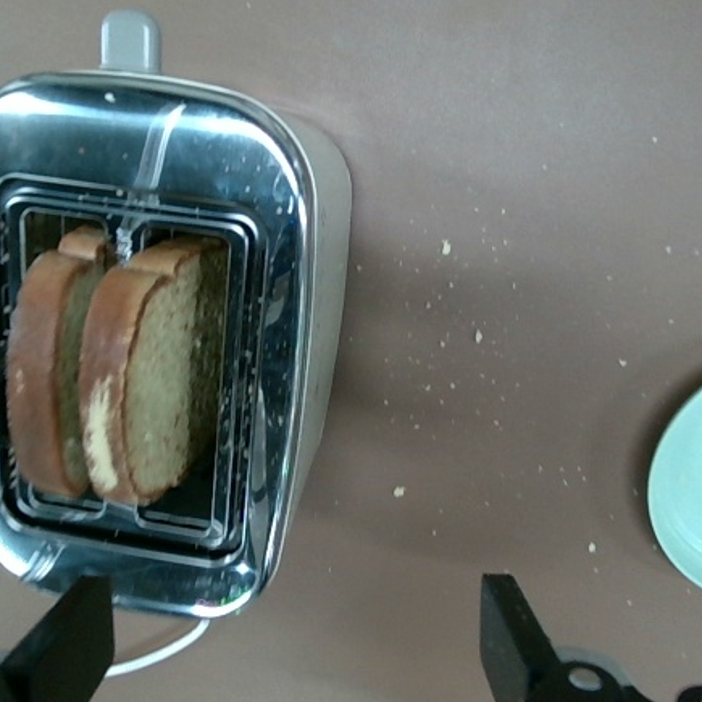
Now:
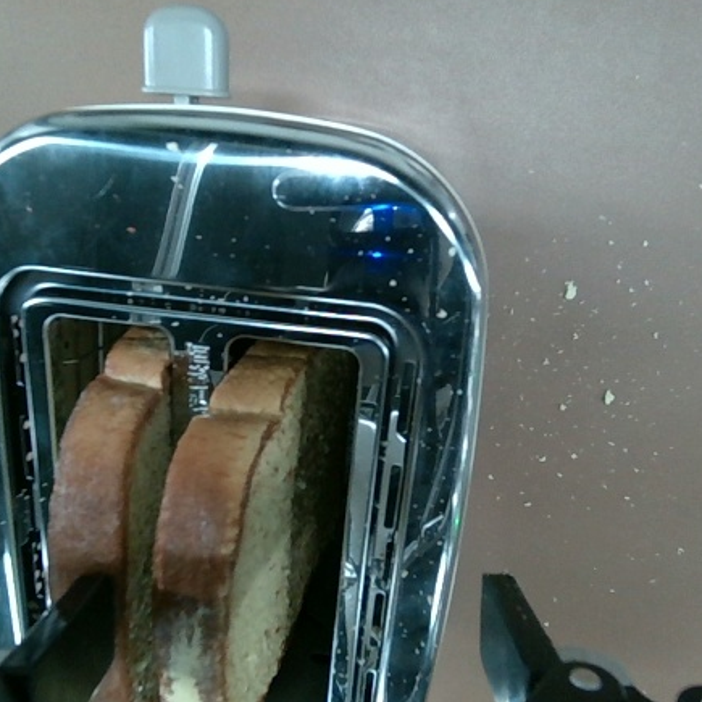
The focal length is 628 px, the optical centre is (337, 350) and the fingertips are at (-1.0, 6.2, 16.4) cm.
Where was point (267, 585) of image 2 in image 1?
[165, 400]
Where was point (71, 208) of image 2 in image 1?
[42, 136]
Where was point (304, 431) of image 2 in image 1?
[200, 304]
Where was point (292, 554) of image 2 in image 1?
[193, 399]
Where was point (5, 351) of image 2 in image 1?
out of view
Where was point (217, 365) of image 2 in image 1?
[136, 248]
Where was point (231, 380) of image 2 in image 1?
[143, 253]
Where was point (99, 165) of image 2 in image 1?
[61, 107]
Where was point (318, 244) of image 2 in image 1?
[200, 162]
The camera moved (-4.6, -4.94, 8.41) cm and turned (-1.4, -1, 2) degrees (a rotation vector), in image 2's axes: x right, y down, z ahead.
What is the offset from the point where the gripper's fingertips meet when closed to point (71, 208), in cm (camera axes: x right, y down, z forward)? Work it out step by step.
Same point in image 1: (42, 136)
Lens distortion: small
Corrected for the turn = (42, 136) rotated by (1.4, 1, -2) degrees = (45, 131)
Disparity in y = 131 - 208 = -77 px
Pixels from centre = 131 - 350 = -219 px
Depth = (focal length * move down - pixels from centre * move ahead) / disparity = (628 * (-4.94) - (-219) * 8.41) / (-77) = (-3102.32 - (-1841.79)) / (-77) = -1260.53 / (-77) = 16.4 cm
Right of the camera = (x - centre x) * depth / focal length = (71 - 337) * 16.4 / 628 = -6.9 cm
Down from the camera = (y - centre y) * depth / focal length = (208 - 350) * 16.4 / 628 = -3.7 cm
From the fingertips = (right, down, depth) - fingertips = (-6.9, -3.7, 16.4) - (-1.0, 6.2, 16.4) = (-5.9, -9.9, 0.0) cm
Between the fingers? no
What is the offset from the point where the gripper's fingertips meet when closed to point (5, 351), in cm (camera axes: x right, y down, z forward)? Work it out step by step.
Same point in image 1: out of view, so can't triangulate
Estimated depth ~ 17.5 cm
Right of the camera = (x - centre x) * depth / focal length = (5 - 337) * 17.5 / 628 = -9.3 cm
Down from the camera = (y - centre y) * depth / focal length = (351 - 350) * 17.5 / 628 = 0.0 cm
From the fingertips = (right, down, depth) - fingertips = (-9.3, 0.0, 17.5) - (-1.0, 6.2, 16.4) = (-8.3, -6.2, 1.1) cm
Between the fingers? no
